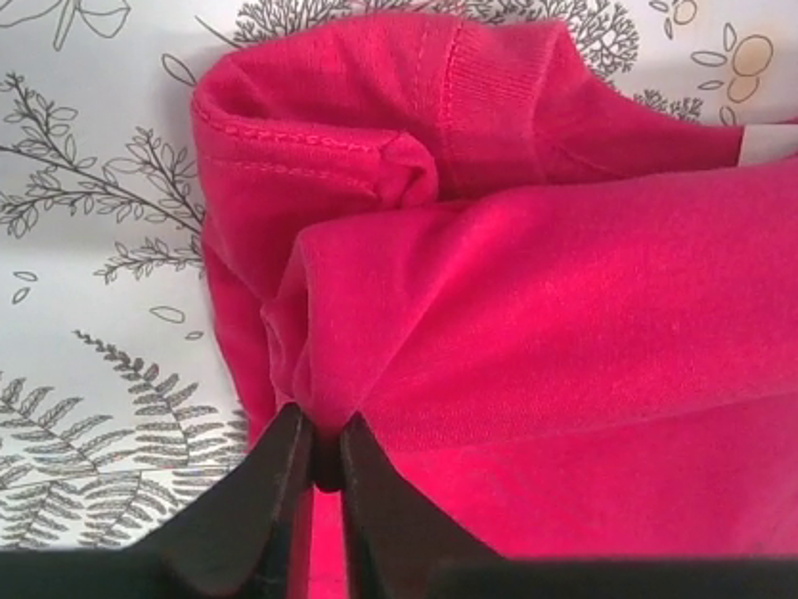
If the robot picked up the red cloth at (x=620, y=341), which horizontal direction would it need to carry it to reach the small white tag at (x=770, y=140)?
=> Right
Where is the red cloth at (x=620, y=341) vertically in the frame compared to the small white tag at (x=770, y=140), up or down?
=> Down
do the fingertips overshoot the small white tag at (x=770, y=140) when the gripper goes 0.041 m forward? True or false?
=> False
